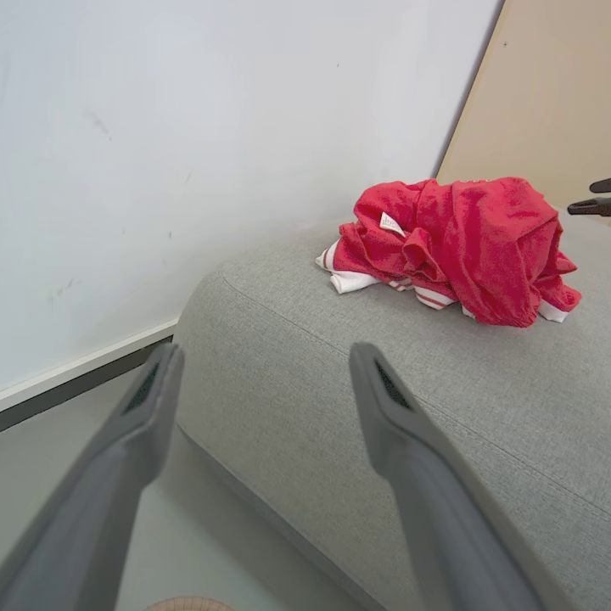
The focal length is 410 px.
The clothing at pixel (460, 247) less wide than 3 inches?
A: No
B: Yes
A: No
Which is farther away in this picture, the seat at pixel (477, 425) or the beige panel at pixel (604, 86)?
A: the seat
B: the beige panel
B: the beige panel
